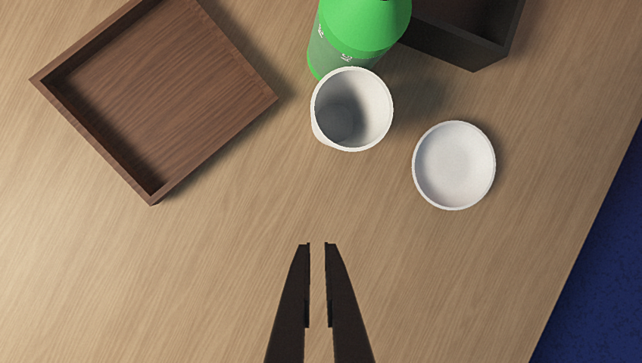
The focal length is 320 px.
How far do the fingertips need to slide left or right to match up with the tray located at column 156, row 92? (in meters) Just about 0.152 metres left.
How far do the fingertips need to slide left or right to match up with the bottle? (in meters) Just about 0.027 metres right.
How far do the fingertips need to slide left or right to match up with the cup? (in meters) Just about 0.036 metres right.
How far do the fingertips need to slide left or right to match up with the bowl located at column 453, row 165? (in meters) Just about 0.151 metres right.
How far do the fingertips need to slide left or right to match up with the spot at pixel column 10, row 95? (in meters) Just about 0.279 metres left.
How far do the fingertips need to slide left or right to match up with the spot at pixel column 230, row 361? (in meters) Just about 0.089 metres left.
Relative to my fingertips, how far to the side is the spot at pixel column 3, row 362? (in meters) 0.296 metres left or so.
